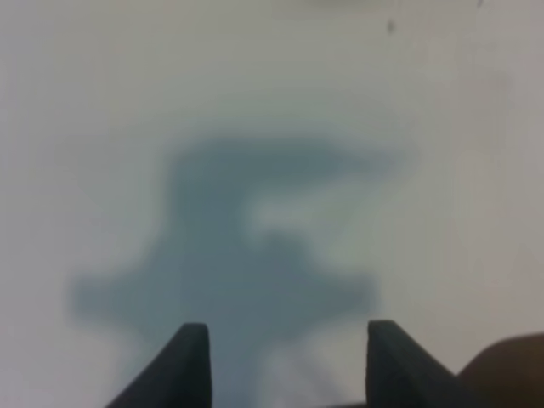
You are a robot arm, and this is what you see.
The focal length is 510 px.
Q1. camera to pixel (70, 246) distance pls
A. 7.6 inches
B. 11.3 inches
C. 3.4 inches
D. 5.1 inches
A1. B.

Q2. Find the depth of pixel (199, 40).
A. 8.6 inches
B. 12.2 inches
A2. B.

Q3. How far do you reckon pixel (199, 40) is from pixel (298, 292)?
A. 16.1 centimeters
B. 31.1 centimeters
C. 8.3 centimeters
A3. A.

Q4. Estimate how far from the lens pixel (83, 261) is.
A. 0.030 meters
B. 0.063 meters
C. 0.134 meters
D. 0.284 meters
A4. D.

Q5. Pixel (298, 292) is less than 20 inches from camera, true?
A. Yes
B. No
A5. A.

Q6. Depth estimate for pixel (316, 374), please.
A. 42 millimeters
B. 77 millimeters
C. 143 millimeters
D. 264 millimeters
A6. D.

